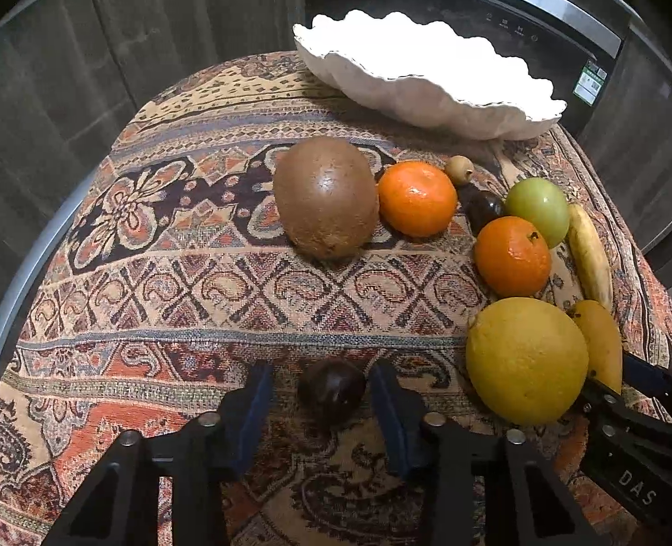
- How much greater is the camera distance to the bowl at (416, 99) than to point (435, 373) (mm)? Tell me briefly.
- Something like 37 mm.
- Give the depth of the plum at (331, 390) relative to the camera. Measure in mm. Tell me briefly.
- Approximately 102 mm.
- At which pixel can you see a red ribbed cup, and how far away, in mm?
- There isn't a red ribbed cup in this view.
